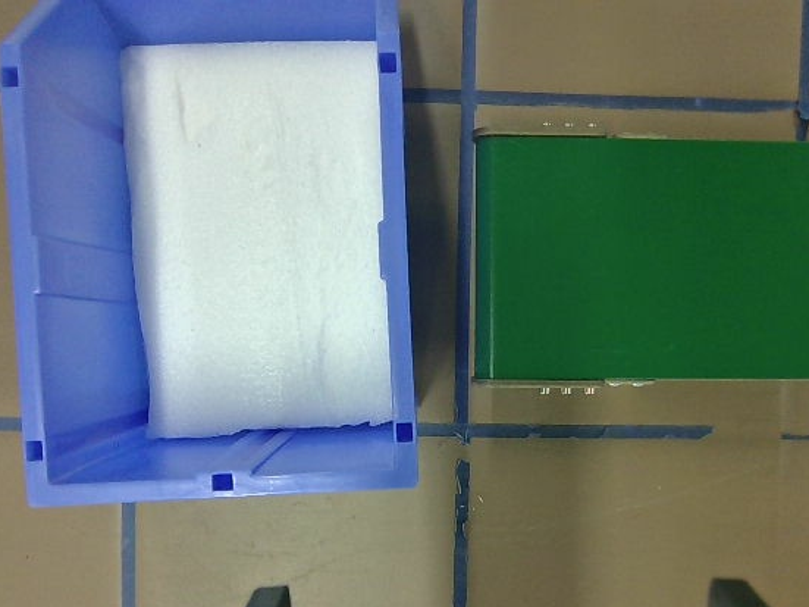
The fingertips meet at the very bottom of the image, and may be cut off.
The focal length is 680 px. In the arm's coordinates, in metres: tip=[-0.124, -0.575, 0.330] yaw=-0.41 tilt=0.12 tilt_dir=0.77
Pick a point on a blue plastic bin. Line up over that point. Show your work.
Blue plastic bin: pixel (90, 451)
Going straight down, the gripper lands at: (441, 435)
Error right in the picture ≈ -0.206 m
Error up in the picture ≈ 0.007 m (as if seen from straight overhead; perspective puts the point's pixel below the landing spot)
Picture right, in the arm's axes = (cos(yaw), sin(yaw)) = (cos(-0.41), sin(-0.41)) = (0.917, -0.399)
Picture up, in the arm's axes = (-sin(yaw), cos(yaw)) = (0.399, 0.917)
Move = error right · picture right + error up · picture up = -0.206 · (0.917, -0.399) + 0.007 · (0.399, 0.917) = (-0.186, 0.089) m
Goal = tip + move = (-0.124, -0.575) + (-0.186, 0.089) = (-0.310, -0.486) m
Distance to move = √((-0.186)² + 0.089²) = 0.206 m
Lined up before moving (within 0.02 m)? 0.206 ≥ 0.02, so no
